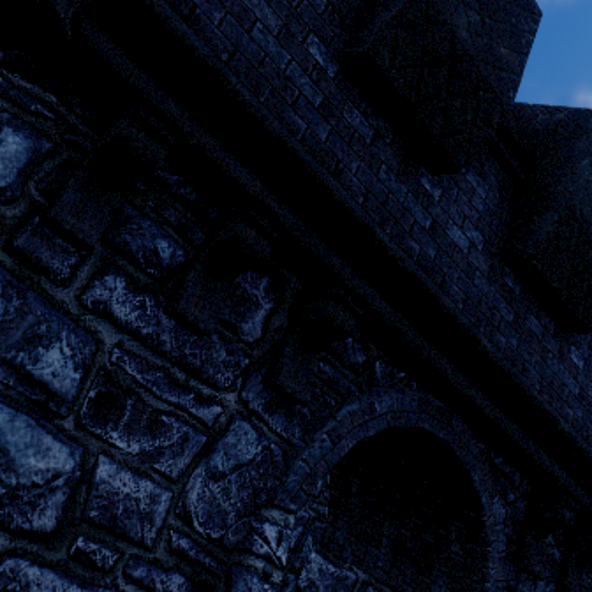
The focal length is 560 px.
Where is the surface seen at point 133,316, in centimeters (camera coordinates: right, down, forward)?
(-105, 12, 356)

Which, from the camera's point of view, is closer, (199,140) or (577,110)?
(199,140)

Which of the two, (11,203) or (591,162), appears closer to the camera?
(11,203)

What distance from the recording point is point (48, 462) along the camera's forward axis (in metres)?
3.26

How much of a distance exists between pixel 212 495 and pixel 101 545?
2.64ft

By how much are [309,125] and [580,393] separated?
4.52 meters

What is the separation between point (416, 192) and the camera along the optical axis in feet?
15.4

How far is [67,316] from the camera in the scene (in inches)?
129

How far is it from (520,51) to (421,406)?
3.18m

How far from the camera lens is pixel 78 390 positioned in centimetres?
335

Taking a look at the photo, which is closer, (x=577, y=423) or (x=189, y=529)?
(x=189, y=529)

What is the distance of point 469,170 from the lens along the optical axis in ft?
17.0

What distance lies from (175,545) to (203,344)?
1.28m

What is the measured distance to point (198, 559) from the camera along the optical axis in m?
3.99

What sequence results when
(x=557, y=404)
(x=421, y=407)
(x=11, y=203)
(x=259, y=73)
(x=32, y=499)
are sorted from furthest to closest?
(x=557, y=404) → (x=421, y=407) → (x=259, y=73) → (x=32, y=499) → (x=11, y=203)

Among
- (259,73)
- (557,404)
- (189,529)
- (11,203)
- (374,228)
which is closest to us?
(11,203)

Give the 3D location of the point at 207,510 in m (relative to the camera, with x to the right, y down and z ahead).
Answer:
(-0.63, 1.42, 4.02)

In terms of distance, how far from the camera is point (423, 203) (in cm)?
475

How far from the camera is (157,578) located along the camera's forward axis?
3790mm

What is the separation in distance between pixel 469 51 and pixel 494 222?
5.76 feet

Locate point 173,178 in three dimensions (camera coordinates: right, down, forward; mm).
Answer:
(-839, -802, 3699)

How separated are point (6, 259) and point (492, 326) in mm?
4191

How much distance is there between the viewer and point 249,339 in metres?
4.20
